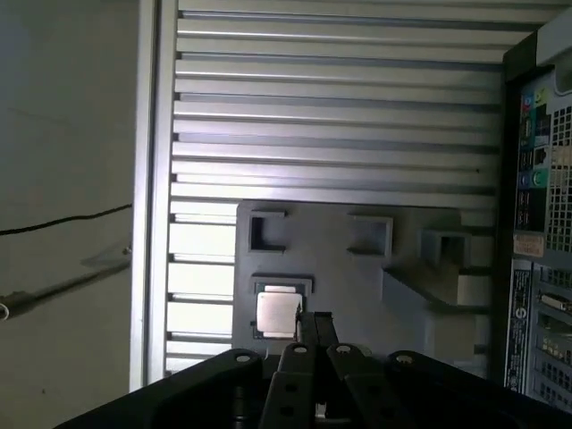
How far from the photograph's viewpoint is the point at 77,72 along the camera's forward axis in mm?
1164

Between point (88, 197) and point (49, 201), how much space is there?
5.40 inches

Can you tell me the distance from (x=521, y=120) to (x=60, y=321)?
138.9 centimetres

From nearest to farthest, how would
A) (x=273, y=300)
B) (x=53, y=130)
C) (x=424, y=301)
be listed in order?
(x=424, y=301) < (x=273, y=300) < (x=53, y=130)

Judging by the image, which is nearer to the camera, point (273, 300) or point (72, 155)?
point (273, 300)

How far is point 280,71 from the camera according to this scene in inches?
13.47

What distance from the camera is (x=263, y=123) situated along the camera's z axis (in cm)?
34.4

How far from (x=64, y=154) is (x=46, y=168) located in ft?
0.266

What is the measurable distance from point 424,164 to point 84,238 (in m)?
1.174

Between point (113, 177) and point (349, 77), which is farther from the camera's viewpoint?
point (113, 177)

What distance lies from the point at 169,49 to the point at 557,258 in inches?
15.28

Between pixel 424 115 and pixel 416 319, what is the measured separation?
0.204m

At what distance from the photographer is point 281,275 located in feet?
1.124

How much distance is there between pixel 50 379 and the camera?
1.207 metres

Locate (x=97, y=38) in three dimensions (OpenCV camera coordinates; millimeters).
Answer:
(-626, -596, 1157)

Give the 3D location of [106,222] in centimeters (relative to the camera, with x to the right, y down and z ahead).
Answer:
(-60.3, 1.4, 117.6)

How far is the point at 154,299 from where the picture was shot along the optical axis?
35.2 cm

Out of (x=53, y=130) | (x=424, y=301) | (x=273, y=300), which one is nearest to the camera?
(x=424, y=301)

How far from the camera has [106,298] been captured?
46.59 inches

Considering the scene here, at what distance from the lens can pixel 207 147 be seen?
345 mm

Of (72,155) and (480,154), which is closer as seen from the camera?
(480,154)

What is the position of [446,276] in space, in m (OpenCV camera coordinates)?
(0.155, 0.056, 0.342)

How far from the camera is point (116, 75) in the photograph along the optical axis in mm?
1162
